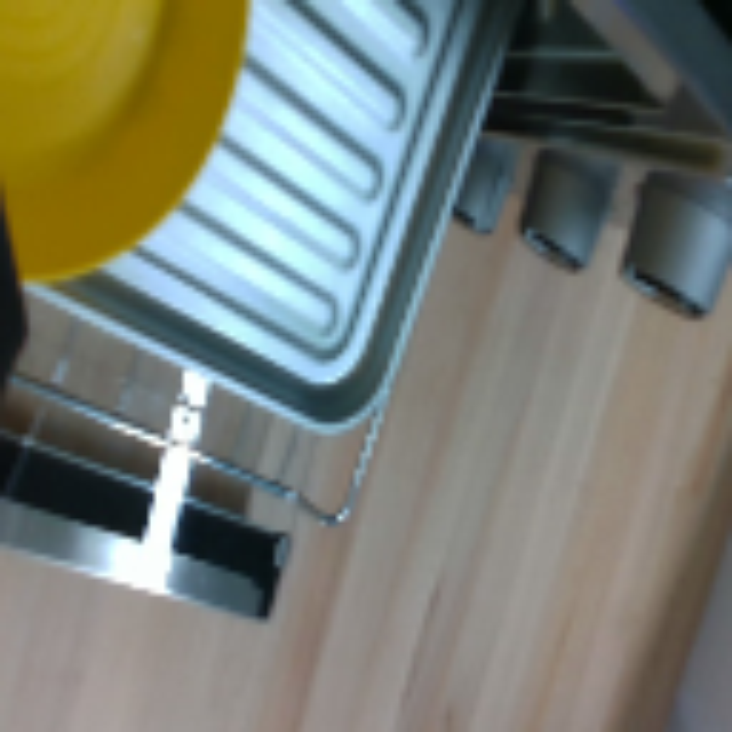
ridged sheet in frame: yep
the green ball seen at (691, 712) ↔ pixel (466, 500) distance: can't see any green ball
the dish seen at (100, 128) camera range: 22 cm
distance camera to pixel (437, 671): 47 cm
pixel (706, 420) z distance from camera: 55 cm
